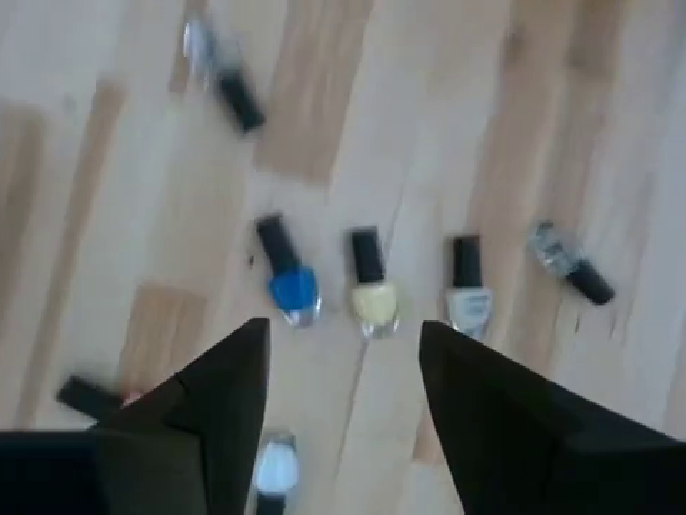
1. The surface at (93, 42) closer than 12 centimetres to the lens? Write 1 for yes and 0 for no.
0
2. What is the depth value of the surface at (313, 33)? I need it in cm. Leave out the unit.
27
3. please estimate depth for the surface at (509, 242)
I need it in cm. Leave out the unit.
30
4. The surface at (313, 33) from the surface at (65, 155), distance? I need it in cm. Leave out the unit.
16
5. Nearer to camera: the surface at (253, 477), or the surface at (679, 348)?
surface at (253, 477)
